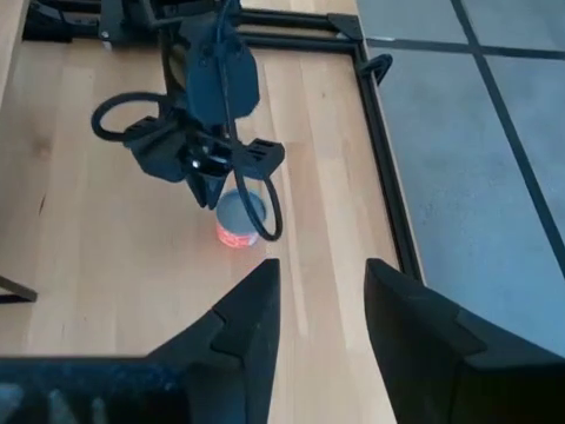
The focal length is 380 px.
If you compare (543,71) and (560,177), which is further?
(543,71)

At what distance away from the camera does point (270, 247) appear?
526 millimetres

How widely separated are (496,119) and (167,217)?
1.89 m

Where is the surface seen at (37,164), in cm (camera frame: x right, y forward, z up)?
(-33.3, 50.8, 6.5)

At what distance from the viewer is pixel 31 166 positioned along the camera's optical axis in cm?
50.5

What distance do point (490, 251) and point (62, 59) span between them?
160.1cm

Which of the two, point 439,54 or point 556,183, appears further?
point 439,54

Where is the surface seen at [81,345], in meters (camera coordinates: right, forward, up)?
(-0.233, 0.435, -0.155)

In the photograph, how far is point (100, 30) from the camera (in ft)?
1.93

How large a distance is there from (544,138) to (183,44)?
7.024 feet

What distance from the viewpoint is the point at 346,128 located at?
632 mm

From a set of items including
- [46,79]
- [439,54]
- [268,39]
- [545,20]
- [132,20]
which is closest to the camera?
[46,79]

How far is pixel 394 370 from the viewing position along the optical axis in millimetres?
82

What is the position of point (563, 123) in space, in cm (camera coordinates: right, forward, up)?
(146.5, 197.5, 46.3)

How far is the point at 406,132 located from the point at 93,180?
1501mm

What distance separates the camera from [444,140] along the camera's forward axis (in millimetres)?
1756

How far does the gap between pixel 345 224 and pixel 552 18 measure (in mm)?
2685

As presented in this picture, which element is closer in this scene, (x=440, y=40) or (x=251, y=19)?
(x=251, y=19)

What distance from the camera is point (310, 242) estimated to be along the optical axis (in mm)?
541

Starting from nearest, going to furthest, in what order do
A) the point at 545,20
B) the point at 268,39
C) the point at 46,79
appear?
the point at 46,79 → the point at 268,39 → the point at 545,20

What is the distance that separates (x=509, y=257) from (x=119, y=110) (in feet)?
5.23

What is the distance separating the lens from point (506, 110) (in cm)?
192.6

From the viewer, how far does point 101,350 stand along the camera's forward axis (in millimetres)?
437
